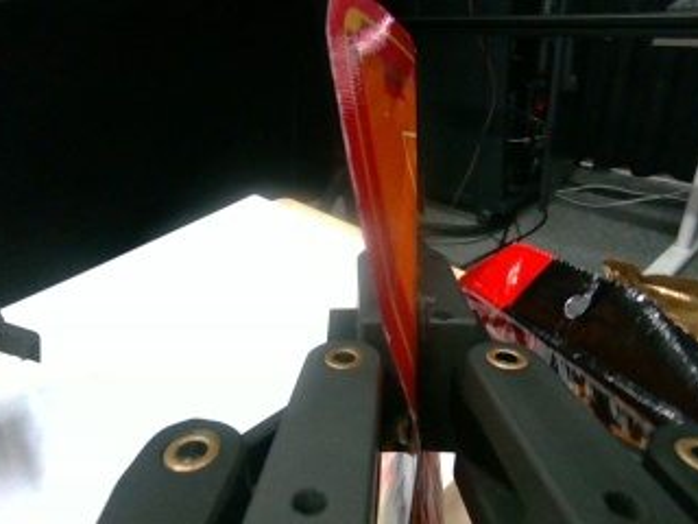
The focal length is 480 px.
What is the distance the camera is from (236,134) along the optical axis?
4.901ft

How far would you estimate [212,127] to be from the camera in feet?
4.66

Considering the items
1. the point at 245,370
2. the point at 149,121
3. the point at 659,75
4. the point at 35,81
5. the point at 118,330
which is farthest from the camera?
the point at 659,75

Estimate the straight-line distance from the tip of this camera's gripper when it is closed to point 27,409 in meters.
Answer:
0.48

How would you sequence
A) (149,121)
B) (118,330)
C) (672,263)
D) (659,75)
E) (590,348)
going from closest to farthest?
(590,348), (118,330), (149,121), (672,263), (659,75)

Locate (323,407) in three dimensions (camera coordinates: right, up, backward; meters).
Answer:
(-0.003, -0.019, -0.061)

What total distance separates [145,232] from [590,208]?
63.85 inches

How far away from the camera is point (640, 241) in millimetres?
1648

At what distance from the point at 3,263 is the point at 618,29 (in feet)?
4.71

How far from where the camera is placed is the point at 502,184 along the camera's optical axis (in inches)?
67.14

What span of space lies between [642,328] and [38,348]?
1.359ft

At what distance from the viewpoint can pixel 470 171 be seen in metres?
1.64

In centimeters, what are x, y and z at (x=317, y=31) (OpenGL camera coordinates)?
(-10.4, 75.5, -154.9)

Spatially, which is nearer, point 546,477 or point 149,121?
point 546,477

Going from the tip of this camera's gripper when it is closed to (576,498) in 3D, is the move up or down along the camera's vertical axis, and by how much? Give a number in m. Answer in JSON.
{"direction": "down", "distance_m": 0.017}

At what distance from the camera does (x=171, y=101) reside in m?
1.30

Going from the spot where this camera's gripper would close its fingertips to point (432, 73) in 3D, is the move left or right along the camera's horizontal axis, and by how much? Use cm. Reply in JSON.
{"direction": "right", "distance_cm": 24.8}

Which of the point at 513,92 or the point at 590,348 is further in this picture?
the point at 513,92

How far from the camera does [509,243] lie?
5.685ft

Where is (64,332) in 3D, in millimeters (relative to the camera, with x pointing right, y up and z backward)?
(-328, -82, -545)

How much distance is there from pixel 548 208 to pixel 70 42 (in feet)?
5.54

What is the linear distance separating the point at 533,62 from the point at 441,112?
2.196ft

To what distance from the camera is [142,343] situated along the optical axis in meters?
0.51

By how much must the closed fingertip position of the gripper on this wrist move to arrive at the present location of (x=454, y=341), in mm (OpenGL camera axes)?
(8, -7, 35)

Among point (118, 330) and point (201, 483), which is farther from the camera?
point (118, 330)

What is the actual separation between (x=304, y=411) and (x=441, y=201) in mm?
1720

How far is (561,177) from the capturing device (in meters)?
1.89
